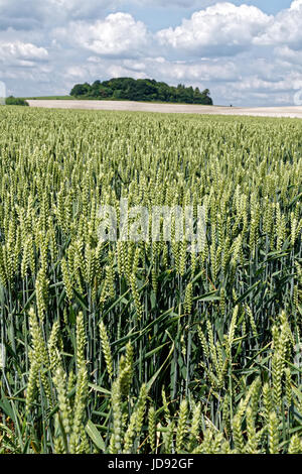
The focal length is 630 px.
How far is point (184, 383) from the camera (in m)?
1.312
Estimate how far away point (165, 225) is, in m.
1.345
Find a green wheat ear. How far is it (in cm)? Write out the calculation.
Pixel: (106, 349)
Endpoints: (101, 321), (111, 378)
Span in the image = sqrt((111 - 101)**2 + (378 - 321)**2) = 58 px
Physical span ~ 9.0 cm
Distance = focal length * physical span / span in the image = 630 * 9.0 / 58 = 97.8 cm
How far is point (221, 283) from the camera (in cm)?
133.2
